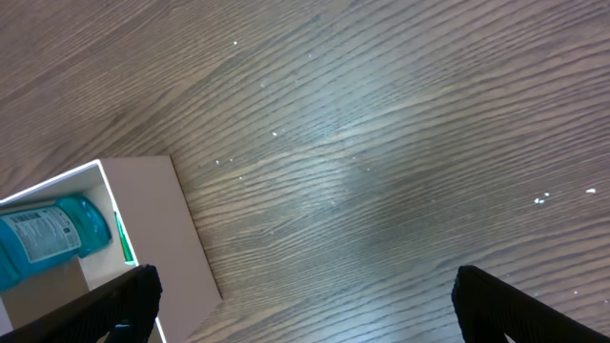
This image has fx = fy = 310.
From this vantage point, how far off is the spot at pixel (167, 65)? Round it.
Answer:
Roughly 0.36 meters from the viewpoint.
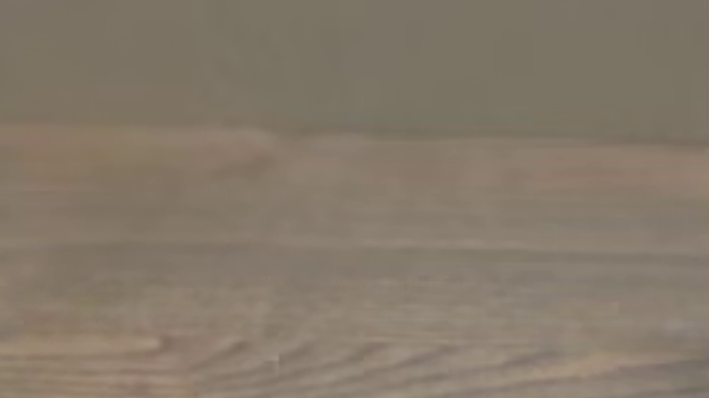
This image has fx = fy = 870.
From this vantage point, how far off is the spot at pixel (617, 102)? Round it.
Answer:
Roughly 0.60 meters from the viewpoint.
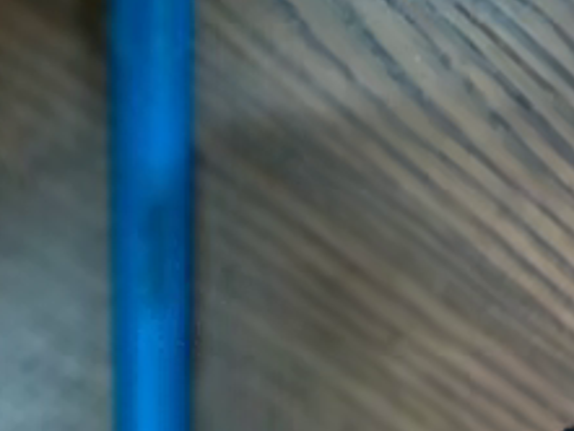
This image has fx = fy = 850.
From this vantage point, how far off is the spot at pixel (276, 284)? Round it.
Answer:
Roughly 0.13 meters from the viewpoint.
